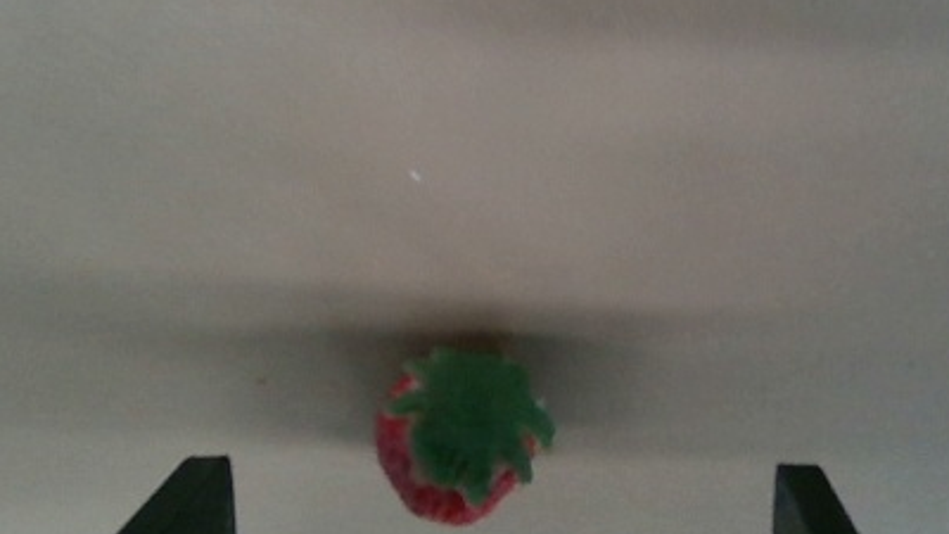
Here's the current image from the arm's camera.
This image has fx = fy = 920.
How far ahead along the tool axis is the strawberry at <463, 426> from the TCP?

Roughly 0.007 metres.

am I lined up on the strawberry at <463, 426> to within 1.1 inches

yep

